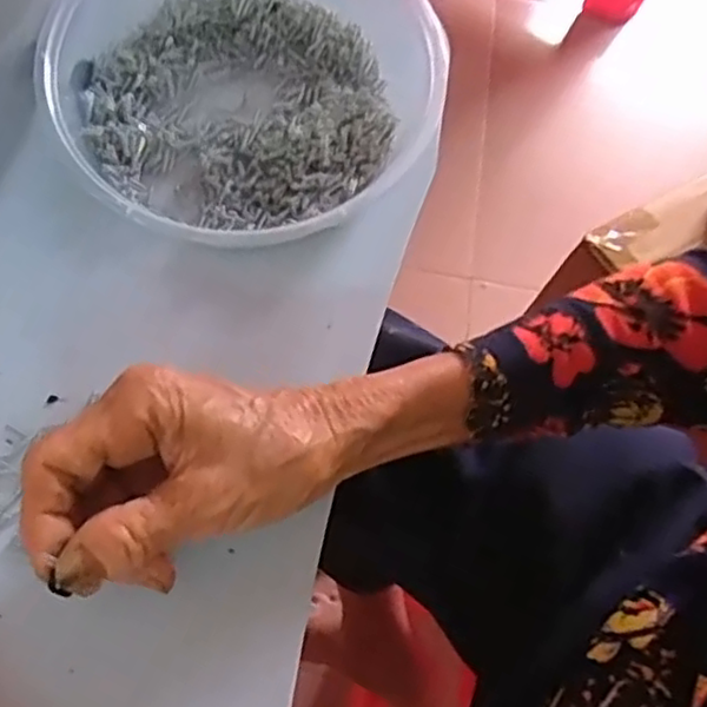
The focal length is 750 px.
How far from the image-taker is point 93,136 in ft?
1.182

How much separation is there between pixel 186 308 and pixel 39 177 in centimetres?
9.0

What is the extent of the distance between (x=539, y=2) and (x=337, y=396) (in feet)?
4.496

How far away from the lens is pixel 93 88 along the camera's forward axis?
369 millimetres

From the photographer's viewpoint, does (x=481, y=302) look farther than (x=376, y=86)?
Yes

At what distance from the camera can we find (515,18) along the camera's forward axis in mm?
1456

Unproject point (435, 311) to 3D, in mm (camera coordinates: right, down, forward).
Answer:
(122, -64, 1192)

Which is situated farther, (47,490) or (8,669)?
(8,669)

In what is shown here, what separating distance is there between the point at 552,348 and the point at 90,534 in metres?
0.194

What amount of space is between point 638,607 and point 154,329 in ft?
0.933

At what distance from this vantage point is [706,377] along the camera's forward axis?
0.340m

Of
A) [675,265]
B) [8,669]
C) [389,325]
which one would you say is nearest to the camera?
[8,669]

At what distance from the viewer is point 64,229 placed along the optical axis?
0.343 meters

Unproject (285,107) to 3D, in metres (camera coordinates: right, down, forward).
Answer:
(-0.036, -0.125, 0.387)

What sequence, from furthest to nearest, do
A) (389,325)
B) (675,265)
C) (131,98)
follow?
(389,325)
(131,98)
(675,265)

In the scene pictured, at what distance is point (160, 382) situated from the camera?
264mm

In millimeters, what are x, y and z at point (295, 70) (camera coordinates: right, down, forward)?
(-32, -148, 398)

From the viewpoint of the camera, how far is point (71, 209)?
343 mm

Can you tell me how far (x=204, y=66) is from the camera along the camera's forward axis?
0.394m

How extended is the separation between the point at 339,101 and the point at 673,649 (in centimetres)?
30.1

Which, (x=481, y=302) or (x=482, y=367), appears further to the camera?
(x=481, y=302)

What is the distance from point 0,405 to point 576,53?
1428 millimetres

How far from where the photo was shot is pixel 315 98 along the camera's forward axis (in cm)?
38.8
